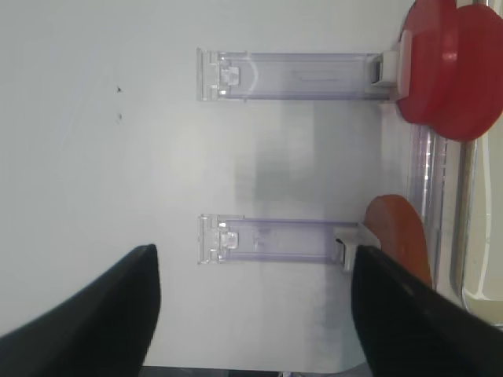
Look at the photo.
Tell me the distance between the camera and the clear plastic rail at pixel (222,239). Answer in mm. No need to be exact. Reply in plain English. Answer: Measured from the camera, the clear plastic rail at pixel (222,239) is 312 mm away.
